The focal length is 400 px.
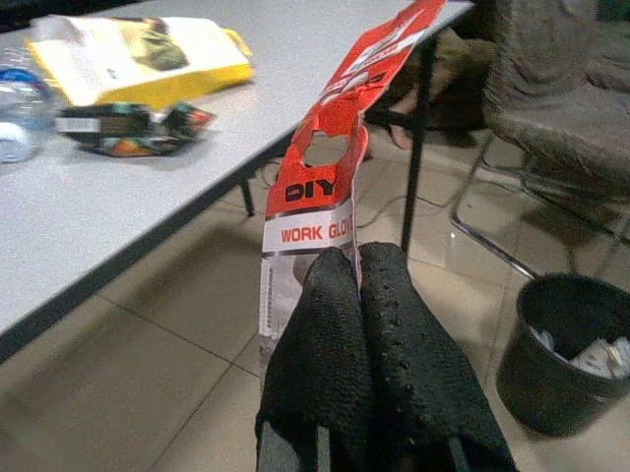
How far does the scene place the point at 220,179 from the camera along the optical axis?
309mm

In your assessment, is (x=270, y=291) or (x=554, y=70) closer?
(x=270, y=291)

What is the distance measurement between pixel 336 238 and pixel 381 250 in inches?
0.52

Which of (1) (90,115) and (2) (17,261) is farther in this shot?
(1) (90,115)

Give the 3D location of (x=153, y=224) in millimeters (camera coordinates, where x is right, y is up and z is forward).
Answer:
(-113, 7, 268)

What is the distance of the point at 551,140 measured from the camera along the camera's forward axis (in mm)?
917

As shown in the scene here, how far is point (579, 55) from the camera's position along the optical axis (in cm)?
106.7

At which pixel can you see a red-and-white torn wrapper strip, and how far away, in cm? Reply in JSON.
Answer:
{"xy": [336, 167], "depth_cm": 11.2}

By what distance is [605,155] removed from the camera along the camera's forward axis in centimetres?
84.4

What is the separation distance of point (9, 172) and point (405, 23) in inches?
13.43

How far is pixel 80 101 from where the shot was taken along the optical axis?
1.177 feet

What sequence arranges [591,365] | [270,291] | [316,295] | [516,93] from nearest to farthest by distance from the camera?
[316,295]
[270,291]
[591,365]
[516,93]

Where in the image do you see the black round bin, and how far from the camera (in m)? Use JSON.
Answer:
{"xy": [566, 349], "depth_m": 0.873}

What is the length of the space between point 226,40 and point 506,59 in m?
0.77

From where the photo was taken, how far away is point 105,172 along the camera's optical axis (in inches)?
12.49

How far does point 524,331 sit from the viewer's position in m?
0.76

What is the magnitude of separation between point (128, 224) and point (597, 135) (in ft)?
3.33

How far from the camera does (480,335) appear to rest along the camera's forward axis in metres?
1.00

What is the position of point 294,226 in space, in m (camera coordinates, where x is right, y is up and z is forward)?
(-0.007, 0.003, 0.117)
